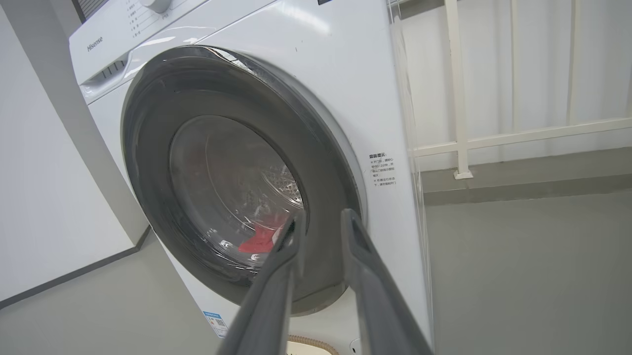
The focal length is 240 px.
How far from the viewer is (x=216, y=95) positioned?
308 millimetres

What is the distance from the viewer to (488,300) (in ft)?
1.804

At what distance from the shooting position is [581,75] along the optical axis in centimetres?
67.6

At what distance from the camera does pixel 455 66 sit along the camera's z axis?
764mm

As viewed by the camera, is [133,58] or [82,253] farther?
[82,253]

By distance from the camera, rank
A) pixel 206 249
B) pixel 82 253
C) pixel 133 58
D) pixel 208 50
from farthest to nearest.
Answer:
pixel 82 253
pixel 206 249
pixel 133 58
pixel 208 50

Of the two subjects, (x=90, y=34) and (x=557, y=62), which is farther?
(x=557, y=62)

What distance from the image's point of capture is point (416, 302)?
357 mm

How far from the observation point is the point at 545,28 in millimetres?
679

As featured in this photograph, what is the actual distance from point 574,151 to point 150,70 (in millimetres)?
1258

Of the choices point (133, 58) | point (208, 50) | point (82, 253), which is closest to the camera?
point (208, 50)

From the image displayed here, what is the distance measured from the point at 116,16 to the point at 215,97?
244 millimetres

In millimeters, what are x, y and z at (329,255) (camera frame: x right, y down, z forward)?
(17, 109, 332)

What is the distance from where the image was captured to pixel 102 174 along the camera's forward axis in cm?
124.0

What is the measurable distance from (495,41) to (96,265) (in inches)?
81.21

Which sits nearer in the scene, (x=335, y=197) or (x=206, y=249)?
(x=335, y=197)

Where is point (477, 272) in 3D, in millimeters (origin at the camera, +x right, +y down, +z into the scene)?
(426, 253, 623)

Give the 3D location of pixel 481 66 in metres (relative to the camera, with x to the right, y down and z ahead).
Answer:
(0.543, -0.367, 0.773)

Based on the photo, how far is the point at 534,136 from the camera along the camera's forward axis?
0.793 meters

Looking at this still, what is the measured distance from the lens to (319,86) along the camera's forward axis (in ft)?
0.939

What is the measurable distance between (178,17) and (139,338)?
905 mm

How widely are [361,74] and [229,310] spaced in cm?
60.0

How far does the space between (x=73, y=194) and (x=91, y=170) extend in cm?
14.7
